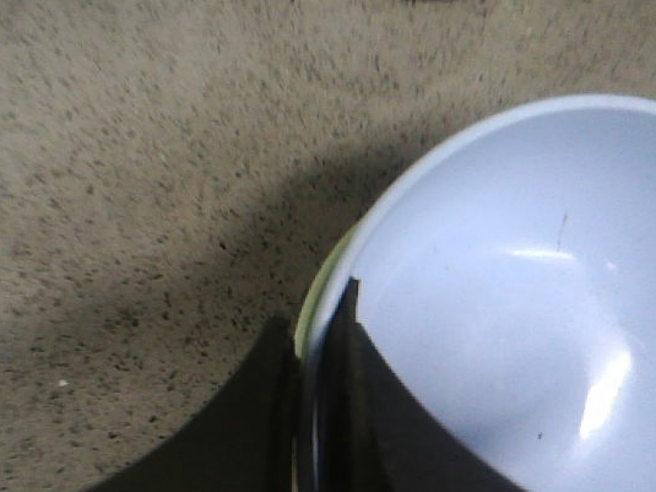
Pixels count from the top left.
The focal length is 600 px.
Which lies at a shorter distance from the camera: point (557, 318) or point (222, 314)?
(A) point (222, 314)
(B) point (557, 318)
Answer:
B
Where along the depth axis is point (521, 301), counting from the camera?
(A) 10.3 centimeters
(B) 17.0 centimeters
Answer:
B
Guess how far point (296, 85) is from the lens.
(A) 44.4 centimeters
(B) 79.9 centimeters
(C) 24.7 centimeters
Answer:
C
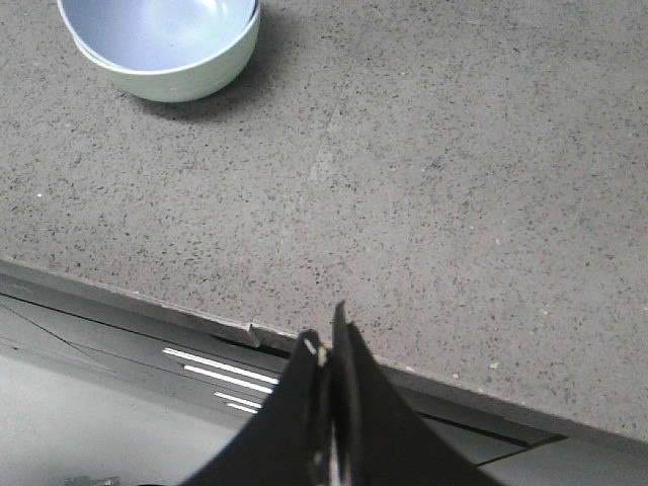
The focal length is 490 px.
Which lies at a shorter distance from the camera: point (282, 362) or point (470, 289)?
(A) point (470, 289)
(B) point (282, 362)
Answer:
A
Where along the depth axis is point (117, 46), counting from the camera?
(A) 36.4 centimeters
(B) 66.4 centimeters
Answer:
A
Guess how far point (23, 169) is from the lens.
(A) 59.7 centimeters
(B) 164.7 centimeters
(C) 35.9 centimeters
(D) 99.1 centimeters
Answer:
C
